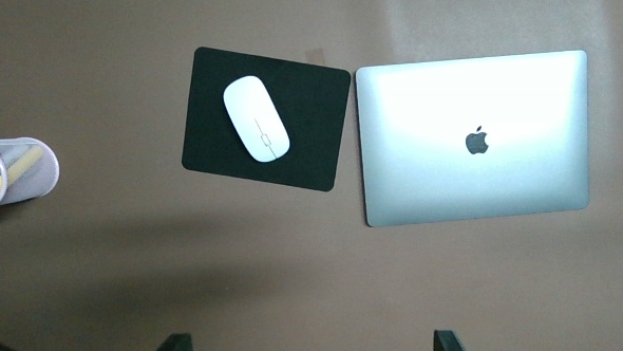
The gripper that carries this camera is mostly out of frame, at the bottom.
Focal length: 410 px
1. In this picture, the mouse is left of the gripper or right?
Should be left.
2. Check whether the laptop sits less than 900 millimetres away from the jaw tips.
yes
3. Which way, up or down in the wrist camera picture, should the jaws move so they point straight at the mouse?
Camera frame says up.
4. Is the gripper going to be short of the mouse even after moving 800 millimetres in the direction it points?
no
